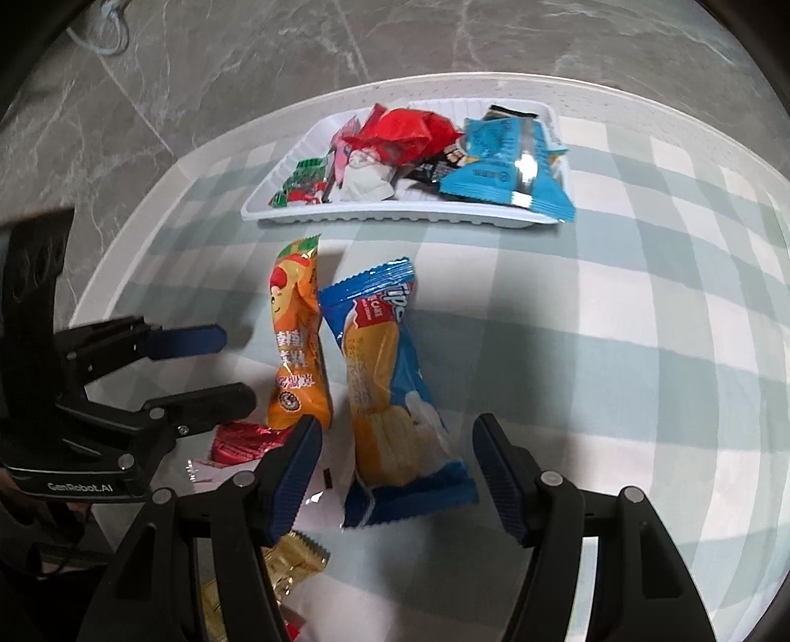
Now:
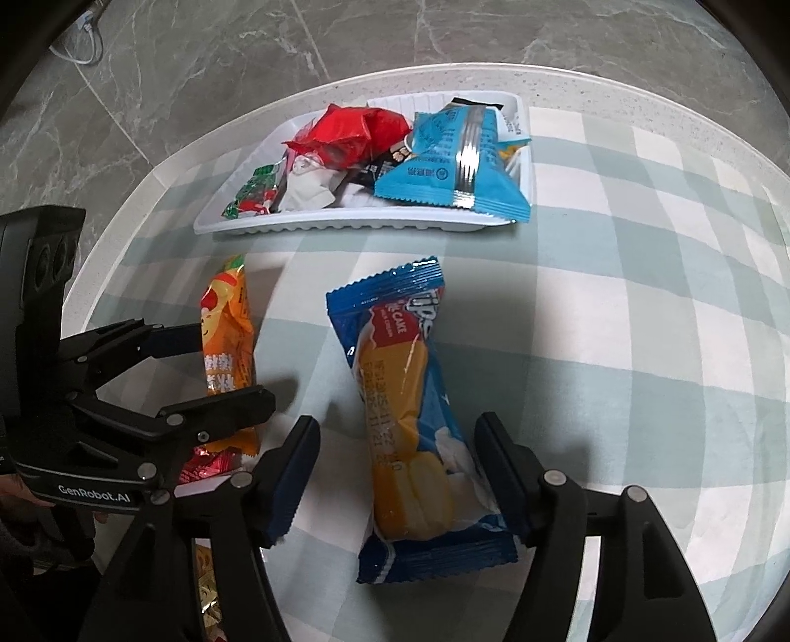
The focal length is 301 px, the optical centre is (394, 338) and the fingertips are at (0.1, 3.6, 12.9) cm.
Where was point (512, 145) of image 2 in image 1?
[554, 154]
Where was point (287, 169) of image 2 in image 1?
[338, 162]
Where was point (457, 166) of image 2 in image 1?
[516, 170]
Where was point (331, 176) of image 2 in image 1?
[388, 171]
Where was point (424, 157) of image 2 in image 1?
[488, 161]
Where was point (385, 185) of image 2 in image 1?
[451, 183]
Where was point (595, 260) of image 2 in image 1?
[625, 257]
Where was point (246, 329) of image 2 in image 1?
[313, 309]
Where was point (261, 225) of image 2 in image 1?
[315, 214]
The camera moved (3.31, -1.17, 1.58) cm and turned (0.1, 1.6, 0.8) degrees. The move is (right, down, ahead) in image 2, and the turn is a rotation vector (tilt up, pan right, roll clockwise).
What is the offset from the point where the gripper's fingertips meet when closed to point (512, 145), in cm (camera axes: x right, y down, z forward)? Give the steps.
In image 1: (554, 154)
Lens distortion: too large to triangulate
Estimated depth ≈ 14.8 cm
Right of the camera ≈ 7.4 cm
Down from the camera ≈ -12.0 cm
Offset = (right, down, depth) - fingertips = (7.4, -12.0, 14.8) - (0.1, 3.6, 12.9) = (7.3, -15.6, 1.9) cm
Would closing now pinch that exact spot? no
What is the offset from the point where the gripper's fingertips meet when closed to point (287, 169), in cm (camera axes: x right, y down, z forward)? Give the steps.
In image 1: (338, 162)
Lens distortion: too large to triangulate
Estimated depth ≈ 23.1 cm
Right of the camera ≈ -9.7 cm
Down from the camera ≈ -15.5 cm
Offset = (right, down, depth) - fingertips = (-9.7, -15.5, 23.1) - (0.1, 3.6, 12.9) = (-9.8, -19.1, 10.2) cm
Would closing now pinch that exact spot? no
